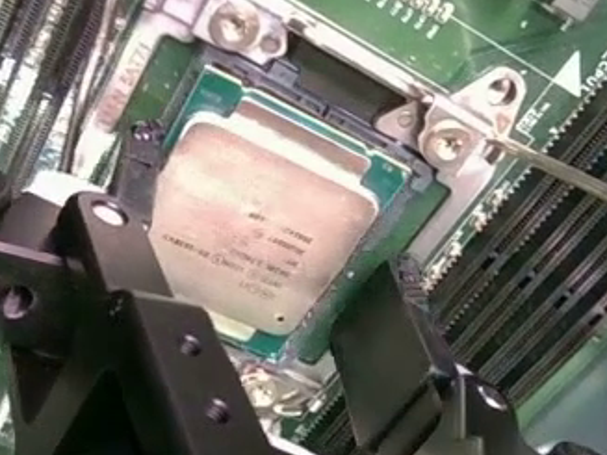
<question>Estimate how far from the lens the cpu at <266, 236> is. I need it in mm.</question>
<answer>Approx. 147 mm.</answer>
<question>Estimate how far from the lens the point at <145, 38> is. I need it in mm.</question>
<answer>Approx. 132 mm.</answer>
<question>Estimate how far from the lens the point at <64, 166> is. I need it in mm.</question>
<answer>Approx. 142 mm.</answer>
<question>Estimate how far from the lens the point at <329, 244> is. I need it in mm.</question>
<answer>Approx. 150 mm.</answer>
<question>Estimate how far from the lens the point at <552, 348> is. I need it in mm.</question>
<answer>Approx. 176 mm.</answer>
